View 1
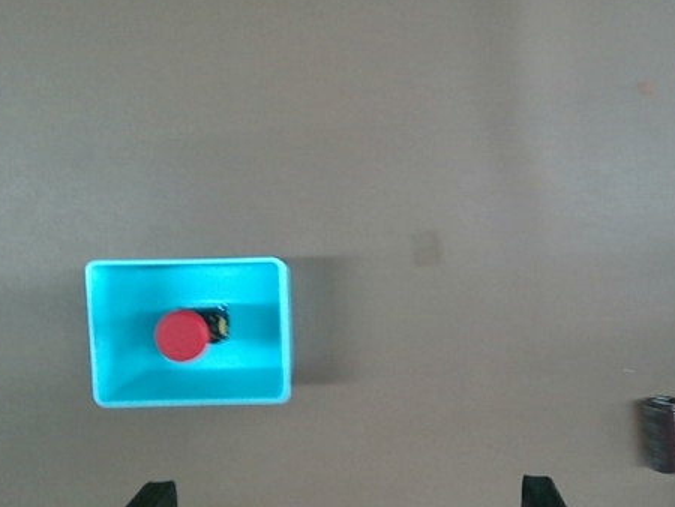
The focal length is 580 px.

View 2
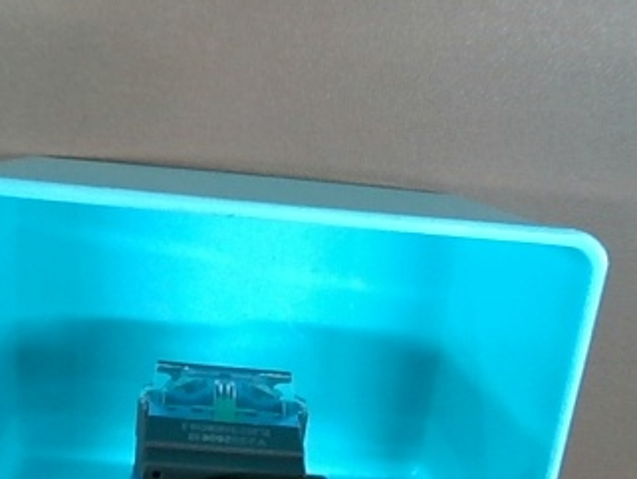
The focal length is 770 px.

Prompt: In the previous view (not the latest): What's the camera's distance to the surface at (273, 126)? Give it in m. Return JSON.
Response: {"answer_m": 0.498}

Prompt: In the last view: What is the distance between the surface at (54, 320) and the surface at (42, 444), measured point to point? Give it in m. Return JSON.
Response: {"answer_m": 0.040}

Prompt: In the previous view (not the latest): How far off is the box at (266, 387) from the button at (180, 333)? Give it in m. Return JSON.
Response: {"answer_m": 0.081}

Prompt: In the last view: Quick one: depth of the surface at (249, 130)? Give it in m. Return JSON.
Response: {"answer_m": 0.214}

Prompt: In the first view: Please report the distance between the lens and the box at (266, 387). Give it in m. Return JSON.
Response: {"answer_m": 0.462}

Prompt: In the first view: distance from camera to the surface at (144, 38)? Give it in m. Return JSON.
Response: {"answer_m": 0.500}

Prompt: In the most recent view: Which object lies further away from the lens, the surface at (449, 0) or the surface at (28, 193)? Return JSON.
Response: {"answer": "surface at (449, 0)"}

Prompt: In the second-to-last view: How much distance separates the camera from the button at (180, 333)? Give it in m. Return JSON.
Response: {"answer_m": 0.430}

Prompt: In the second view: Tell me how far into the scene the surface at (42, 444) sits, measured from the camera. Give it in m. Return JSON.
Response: {"answer_m": 0.229}

